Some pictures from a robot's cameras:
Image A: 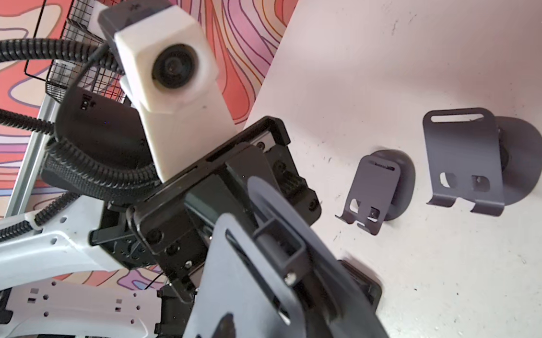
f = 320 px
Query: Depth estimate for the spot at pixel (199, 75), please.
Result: Around 14.0 cm.
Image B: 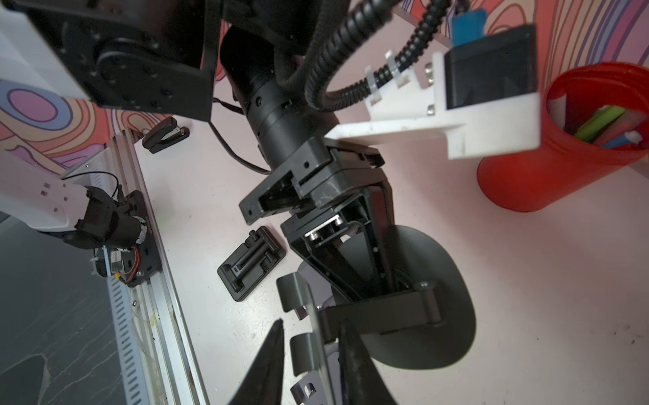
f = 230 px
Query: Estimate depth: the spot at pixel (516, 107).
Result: Around 9.0 cm.
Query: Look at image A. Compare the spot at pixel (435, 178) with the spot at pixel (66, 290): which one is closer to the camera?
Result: The spot at pixel (435, 178).
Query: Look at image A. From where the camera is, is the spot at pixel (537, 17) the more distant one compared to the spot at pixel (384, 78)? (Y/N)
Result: N.
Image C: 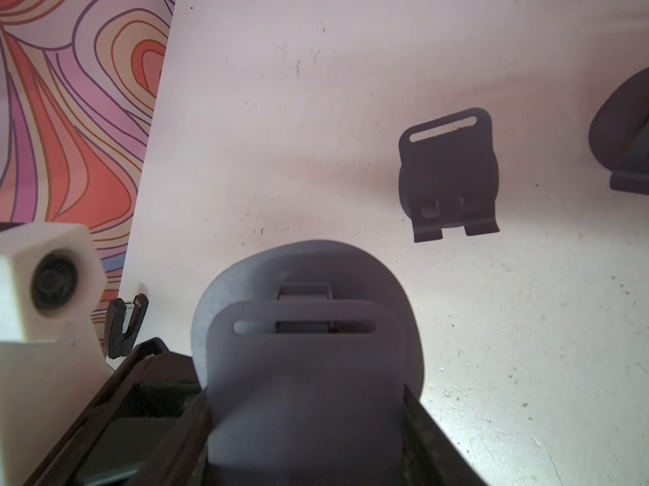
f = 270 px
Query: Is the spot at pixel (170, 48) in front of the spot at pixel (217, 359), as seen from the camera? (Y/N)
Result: N.
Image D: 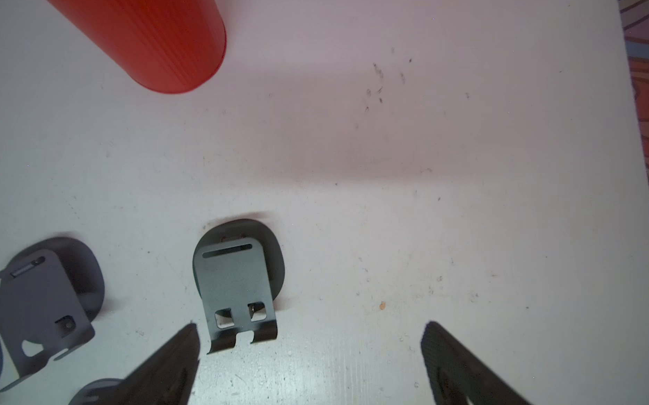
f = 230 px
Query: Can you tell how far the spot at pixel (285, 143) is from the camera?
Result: Around 23.9 cm.
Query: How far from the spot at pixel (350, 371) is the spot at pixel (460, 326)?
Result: Around 11.9 cm.
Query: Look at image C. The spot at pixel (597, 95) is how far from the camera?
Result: Around 22.6 cm.
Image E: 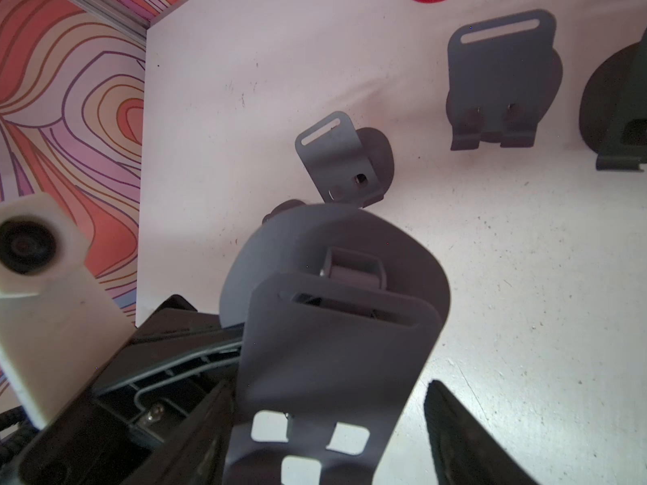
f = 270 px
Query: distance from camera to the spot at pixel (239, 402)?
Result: Around 9.1 cm.
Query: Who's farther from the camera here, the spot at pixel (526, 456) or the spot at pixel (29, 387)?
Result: The spot at pixel (526, 456).
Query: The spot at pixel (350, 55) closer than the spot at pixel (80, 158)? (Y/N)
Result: Y.
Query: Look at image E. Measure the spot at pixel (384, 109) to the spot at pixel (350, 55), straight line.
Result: Around 8.3 cm.
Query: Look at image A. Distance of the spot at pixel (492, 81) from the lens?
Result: Around 33.2 cm.
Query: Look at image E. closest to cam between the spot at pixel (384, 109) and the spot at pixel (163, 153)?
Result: The spot at pixel (384, 109).
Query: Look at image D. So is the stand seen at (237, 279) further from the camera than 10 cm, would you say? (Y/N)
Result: Y.
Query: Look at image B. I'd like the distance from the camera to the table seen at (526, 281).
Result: Around 31.5 cm.
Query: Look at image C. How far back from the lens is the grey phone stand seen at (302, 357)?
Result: Around 7.7 cm.
